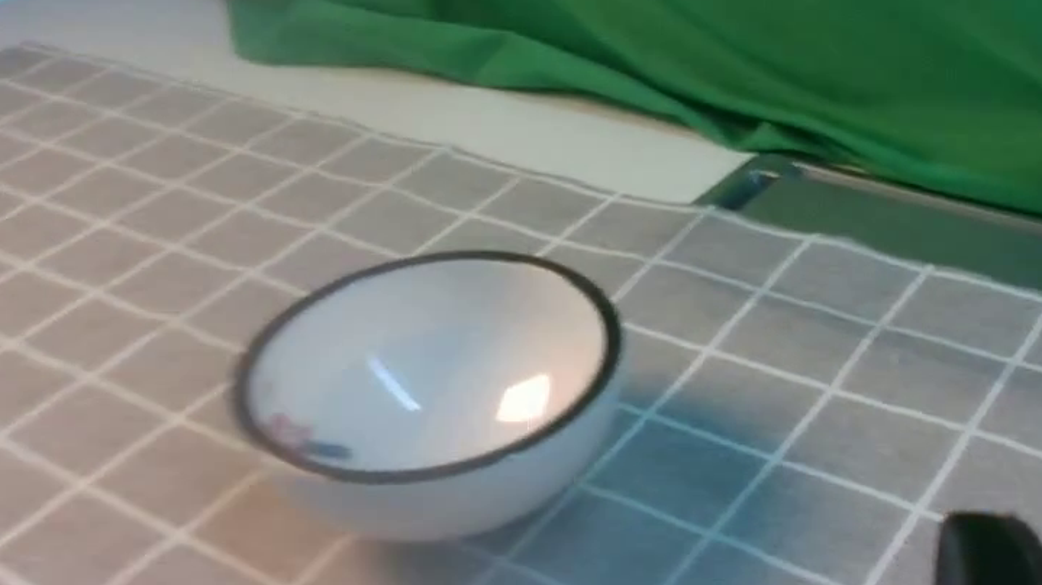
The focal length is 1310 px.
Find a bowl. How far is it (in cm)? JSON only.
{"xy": [431, 377], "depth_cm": 41.4}
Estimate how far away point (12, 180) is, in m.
0.617
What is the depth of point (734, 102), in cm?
59.1
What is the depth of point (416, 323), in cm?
41.9
